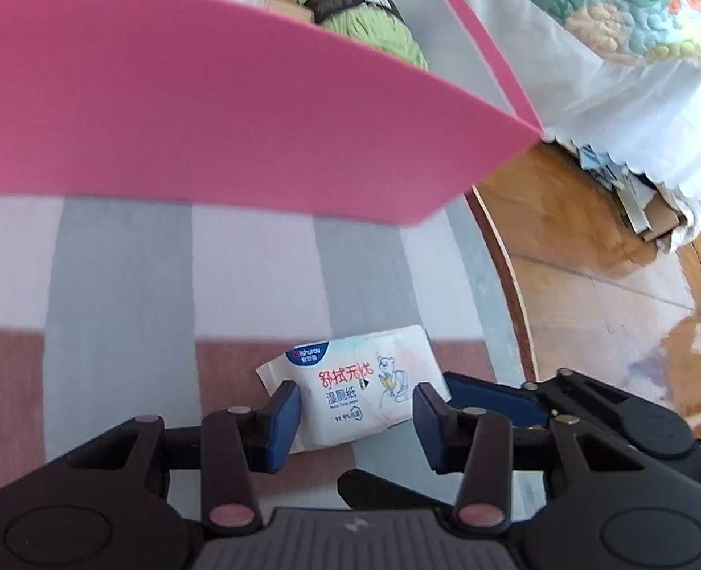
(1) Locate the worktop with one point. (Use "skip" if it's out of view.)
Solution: <121, 283>
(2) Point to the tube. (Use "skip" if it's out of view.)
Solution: skip
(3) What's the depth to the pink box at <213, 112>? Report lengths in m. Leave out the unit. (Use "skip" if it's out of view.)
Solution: 0.141
